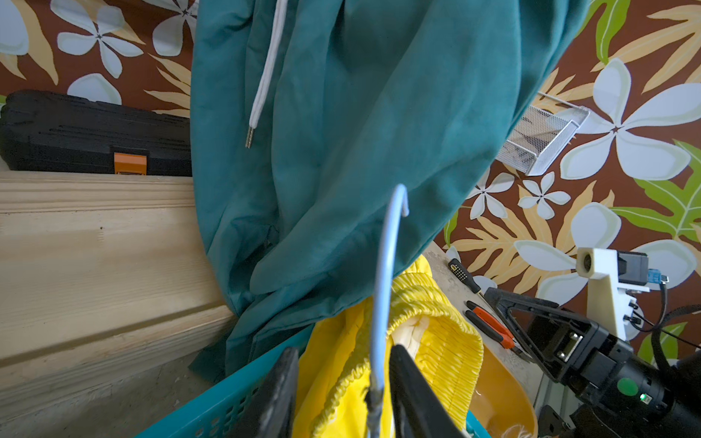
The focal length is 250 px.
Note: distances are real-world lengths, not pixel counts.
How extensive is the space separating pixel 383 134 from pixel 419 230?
0.189ft

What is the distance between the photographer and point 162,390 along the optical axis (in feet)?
0.802

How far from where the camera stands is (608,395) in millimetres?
252

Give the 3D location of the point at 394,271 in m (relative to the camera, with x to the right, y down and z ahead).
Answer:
(0.028, 0.032, 0.165)

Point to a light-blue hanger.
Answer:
(380, 275)

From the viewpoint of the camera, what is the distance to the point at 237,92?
0.275 metres

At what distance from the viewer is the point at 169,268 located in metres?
0.327

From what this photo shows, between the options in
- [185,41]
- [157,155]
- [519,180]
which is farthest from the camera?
[519,180]

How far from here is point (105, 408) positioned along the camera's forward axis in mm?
219

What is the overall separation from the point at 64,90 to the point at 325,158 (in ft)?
1.624

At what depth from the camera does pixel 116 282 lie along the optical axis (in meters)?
0.287

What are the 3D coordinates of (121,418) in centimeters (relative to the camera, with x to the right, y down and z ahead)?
(-20.1, 16.4, 21.9)

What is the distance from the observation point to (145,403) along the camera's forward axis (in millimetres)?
233

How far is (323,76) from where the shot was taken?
16.5 centimetres

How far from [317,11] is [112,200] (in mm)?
368

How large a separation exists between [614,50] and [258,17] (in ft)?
2.219

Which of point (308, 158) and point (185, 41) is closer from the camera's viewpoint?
point (308, 158)

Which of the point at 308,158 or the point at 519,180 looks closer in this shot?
the point at 308,158
